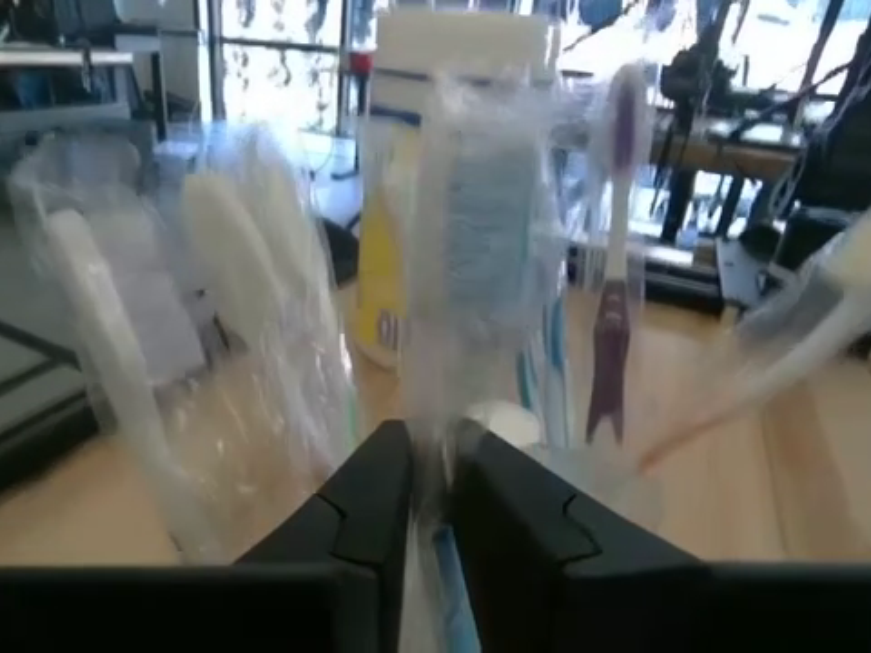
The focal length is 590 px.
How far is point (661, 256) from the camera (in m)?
0.61
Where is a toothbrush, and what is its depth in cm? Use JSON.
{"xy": [605, 407], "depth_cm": 20.7}
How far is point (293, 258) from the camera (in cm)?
12.2
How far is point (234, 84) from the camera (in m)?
4.92
